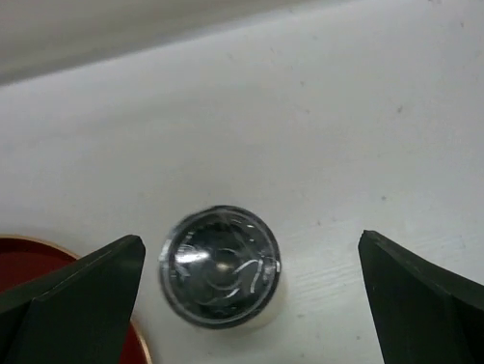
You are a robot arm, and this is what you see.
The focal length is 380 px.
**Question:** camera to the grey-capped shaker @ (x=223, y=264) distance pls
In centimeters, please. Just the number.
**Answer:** 19.2

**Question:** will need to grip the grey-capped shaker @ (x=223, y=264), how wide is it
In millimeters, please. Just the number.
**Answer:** 62

